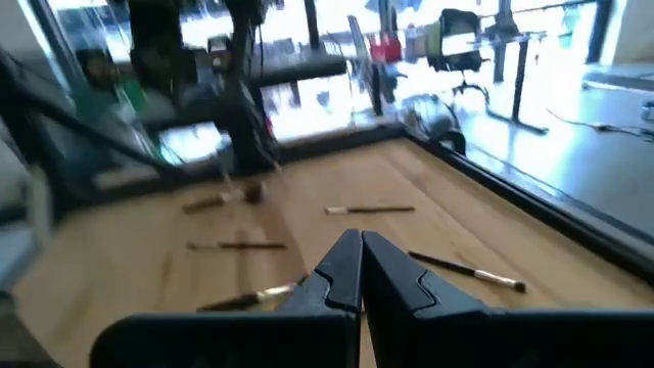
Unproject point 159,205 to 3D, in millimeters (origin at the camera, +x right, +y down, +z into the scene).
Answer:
(-330, 39, 628)

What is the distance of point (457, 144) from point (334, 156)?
0.261 meters

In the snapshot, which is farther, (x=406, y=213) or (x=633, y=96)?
(x=633, y=96)

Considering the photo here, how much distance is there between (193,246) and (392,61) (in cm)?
255.8

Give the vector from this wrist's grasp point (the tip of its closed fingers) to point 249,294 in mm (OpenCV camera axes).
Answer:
(-108, 109, 277)

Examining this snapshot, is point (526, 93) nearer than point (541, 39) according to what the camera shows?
No

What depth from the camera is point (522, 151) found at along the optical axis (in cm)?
270.9

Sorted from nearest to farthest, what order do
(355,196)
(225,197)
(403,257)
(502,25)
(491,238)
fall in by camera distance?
(403,257) < (491,238) < (355,196) < (225,197) < (502,25)

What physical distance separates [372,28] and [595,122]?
2109 millimetres

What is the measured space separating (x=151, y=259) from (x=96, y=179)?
37.7 centimetres

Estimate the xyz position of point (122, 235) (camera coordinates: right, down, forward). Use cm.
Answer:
(-35.2, 8.3, 54.9)

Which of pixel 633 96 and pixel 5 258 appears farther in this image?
pixel 633 96

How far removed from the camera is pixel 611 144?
2610 millimetres

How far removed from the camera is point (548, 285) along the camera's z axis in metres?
0.350

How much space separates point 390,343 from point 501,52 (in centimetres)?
416.7

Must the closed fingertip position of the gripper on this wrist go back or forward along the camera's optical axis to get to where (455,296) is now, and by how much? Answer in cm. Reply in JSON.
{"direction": "back", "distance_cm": 4.6}

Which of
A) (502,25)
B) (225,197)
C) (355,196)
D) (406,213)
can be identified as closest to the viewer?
(406,213)

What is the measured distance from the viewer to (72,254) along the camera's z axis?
0.516 meters

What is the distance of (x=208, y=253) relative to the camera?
1.559ft

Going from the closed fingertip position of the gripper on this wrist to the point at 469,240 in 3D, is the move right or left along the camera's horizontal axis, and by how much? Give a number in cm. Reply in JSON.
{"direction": "right", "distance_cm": 16.7}

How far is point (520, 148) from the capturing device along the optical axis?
277.2 cm

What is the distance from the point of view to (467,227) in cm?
45.6

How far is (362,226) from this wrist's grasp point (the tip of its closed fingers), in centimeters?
38.4

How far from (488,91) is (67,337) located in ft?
13.487

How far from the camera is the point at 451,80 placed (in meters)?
3.603

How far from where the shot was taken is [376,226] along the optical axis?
0.485m

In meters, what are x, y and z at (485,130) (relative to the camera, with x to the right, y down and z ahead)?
(1.480, -0.536, 3.214)
